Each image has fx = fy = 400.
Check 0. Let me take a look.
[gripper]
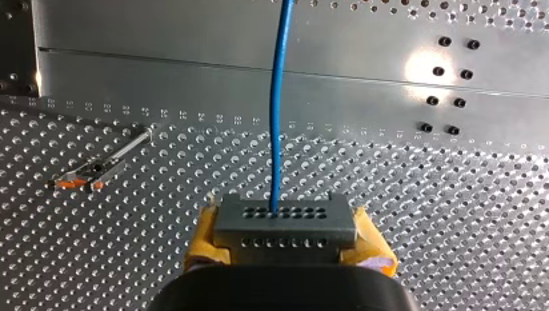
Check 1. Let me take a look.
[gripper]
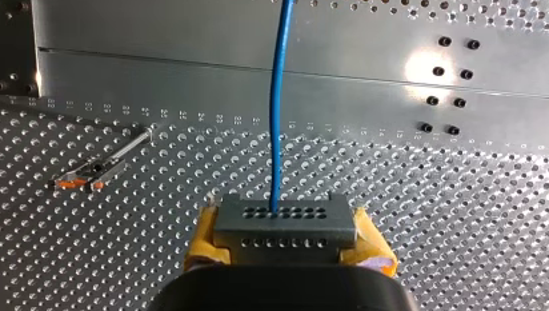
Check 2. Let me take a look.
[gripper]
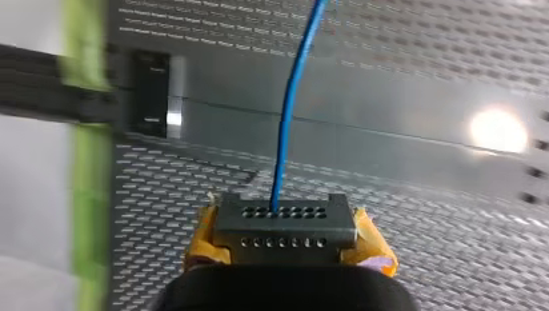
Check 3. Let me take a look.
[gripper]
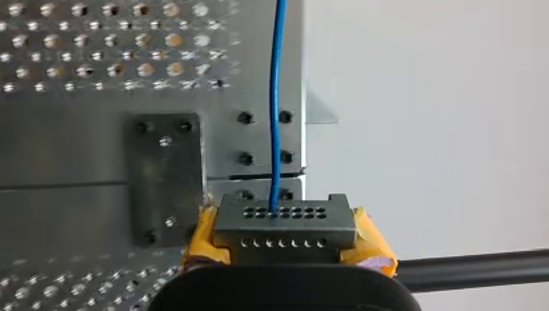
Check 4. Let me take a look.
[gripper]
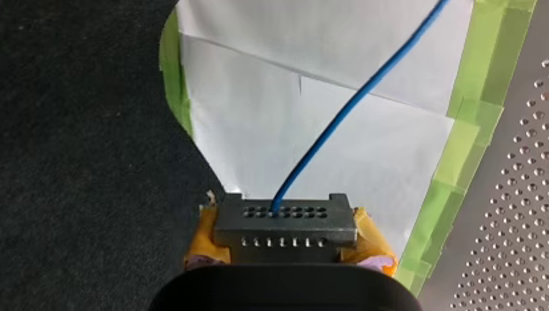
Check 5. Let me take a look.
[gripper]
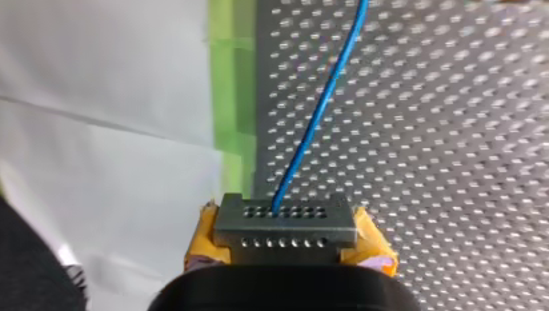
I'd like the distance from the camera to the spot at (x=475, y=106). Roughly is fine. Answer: ~0.36 m
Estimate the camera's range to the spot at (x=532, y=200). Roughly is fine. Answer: ~0.38 m
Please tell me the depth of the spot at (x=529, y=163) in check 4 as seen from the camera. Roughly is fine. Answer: ~0.42 m
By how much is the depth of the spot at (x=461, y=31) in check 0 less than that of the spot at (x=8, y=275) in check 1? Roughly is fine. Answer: 0.08 m
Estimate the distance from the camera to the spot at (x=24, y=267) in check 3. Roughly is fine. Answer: ~0.30 m
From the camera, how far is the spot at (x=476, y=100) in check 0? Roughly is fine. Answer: ~0.43 m
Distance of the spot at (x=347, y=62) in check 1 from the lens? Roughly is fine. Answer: ~0.42 m
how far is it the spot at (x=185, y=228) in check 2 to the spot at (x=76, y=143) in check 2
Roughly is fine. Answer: ~0.18 m
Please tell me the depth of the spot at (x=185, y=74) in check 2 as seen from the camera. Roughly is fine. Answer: ~0.48 m
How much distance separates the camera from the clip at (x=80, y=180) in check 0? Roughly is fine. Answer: ~0.29 m
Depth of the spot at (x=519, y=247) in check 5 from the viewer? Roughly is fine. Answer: ~0.41 m
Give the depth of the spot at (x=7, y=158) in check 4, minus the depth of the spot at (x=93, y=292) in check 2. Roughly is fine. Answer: -0.12 m
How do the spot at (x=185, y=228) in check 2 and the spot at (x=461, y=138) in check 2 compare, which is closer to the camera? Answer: the spot at (x=461, y=138) in check 2
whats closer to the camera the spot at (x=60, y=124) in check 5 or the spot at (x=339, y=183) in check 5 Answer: the spot at (x=339, y=183) in check 5
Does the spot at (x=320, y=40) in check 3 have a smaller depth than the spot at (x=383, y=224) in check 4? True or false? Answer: true
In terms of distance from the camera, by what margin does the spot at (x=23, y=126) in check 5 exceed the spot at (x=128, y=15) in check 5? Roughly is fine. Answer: ~0.12 m
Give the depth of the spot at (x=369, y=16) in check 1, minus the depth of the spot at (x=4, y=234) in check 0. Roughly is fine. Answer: -0.07 m
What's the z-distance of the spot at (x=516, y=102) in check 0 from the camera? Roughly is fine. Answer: ~0.43 m
